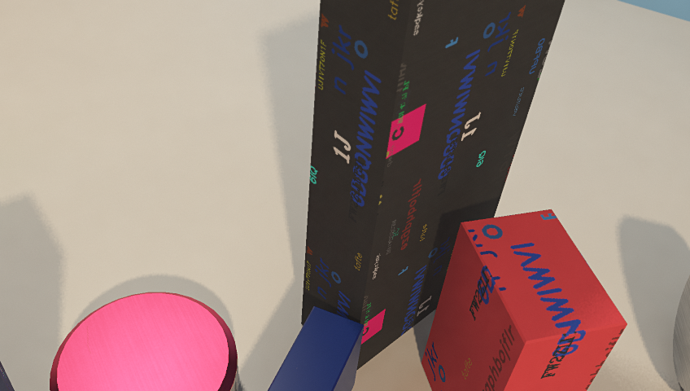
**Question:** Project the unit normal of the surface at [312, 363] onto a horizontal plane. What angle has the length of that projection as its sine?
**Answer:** About 0 deg.

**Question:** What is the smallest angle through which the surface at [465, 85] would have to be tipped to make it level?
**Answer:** About 90 deg.

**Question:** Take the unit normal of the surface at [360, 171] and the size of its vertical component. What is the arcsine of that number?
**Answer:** About 0 deg.

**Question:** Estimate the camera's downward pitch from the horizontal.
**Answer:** About 44 deg.

